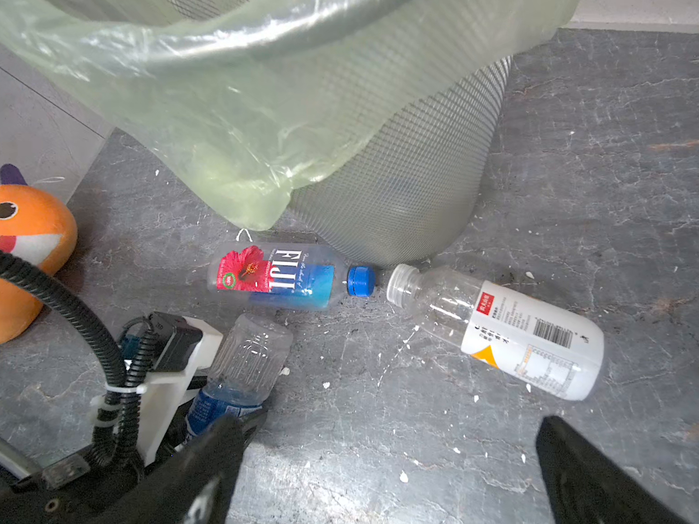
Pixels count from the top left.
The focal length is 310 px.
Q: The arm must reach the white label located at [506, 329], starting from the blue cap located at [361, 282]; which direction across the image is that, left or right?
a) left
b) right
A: b)
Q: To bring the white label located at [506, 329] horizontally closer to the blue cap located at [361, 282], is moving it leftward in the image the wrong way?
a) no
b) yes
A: a)
